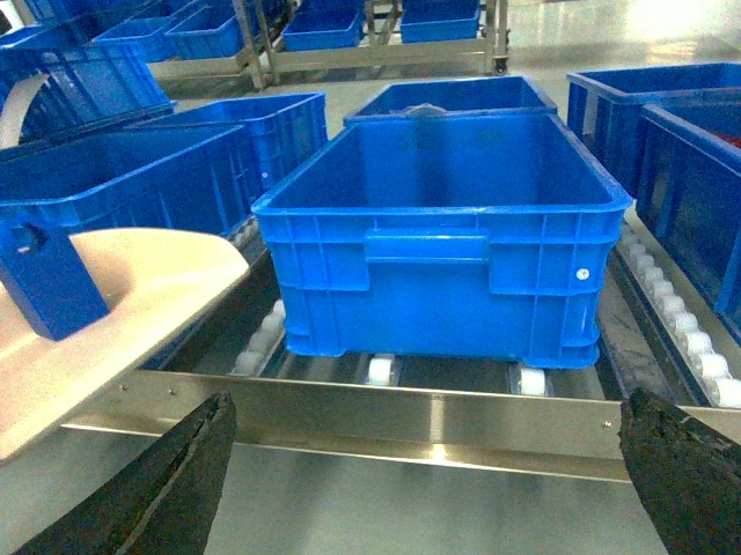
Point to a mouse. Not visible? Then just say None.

None

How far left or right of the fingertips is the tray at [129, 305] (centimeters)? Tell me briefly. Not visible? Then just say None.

Something like 20.6 cm left.

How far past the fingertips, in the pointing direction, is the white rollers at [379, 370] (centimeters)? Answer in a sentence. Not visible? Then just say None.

That'd be 28.4 cm.

